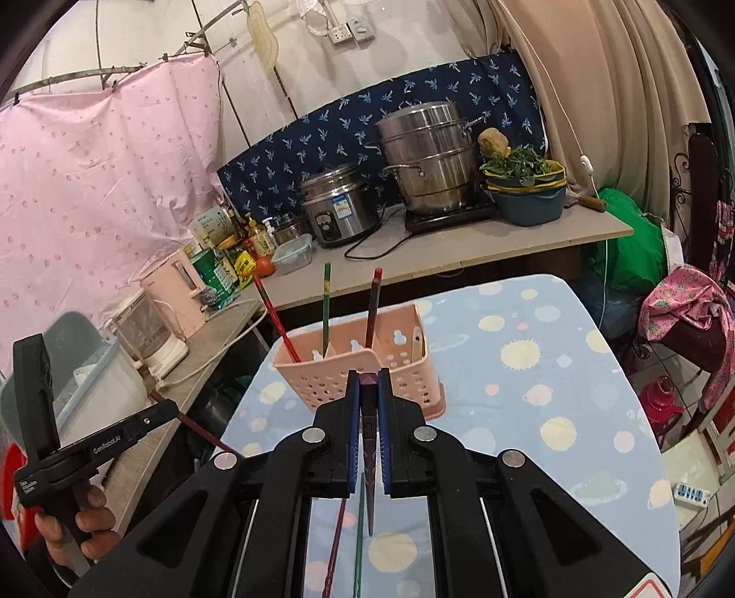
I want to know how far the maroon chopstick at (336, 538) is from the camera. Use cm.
25.0 centimeters

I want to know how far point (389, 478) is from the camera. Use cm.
6.6 centimeters

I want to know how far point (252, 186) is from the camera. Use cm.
118.5 centimeters

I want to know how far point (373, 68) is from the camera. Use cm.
88.4 centimeters

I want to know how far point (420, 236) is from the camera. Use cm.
81.3 centimeters

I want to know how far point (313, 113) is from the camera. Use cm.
94.0 centimeters

